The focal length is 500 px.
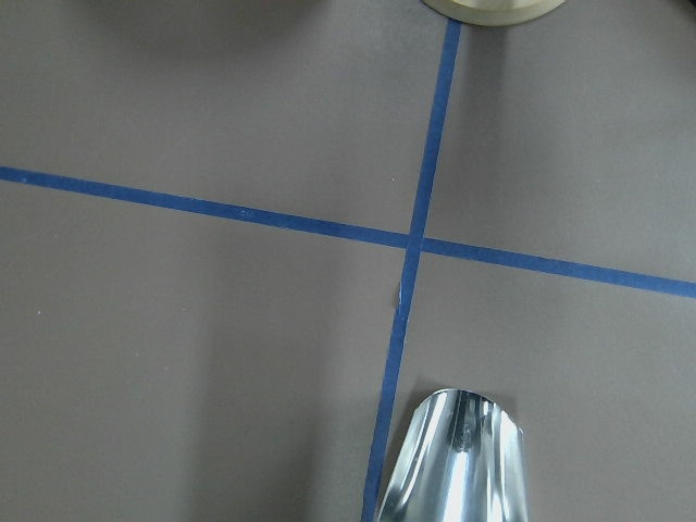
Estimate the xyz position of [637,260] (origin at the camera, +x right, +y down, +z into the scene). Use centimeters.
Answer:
(19.6, 0.1, 34.2)

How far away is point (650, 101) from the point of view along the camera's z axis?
0.343 metres

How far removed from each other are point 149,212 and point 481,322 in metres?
0.247

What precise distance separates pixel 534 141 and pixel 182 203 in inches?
9.87

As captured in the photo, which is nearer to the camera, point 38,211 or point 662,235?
point 662,235

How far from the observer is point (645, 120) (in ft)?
1.126

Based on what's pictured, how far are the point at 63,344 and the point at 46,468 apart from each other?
9.0 cm

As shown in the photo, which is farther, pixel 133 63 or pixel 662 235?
pixel 133 63

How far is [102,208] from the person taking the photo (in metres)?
0.363

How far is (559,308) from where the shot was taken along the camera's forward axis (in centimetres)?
34.4

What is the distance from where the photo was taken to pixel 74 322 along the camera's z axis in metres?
0.362

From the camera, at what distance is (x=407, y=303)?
0.350 m

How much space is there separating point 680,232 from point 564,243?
0.077 metres

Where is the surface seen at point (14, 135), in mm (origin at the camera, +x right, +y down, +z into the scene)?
(-246, -91, 368)

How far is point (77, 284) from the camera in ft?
1.191

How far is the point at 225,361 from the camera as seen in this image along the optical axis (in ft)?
1.167

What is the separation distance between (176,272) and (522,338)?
0.246 m

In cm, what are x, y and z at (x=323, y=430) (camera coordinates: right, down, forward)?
(-1.8, 11.9, 35.1)

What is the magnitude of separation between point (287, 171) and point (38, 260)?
0.193 m

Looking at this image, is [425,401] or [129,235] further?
[129,235]

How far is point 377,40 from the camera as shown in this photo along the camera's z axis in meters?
0.354
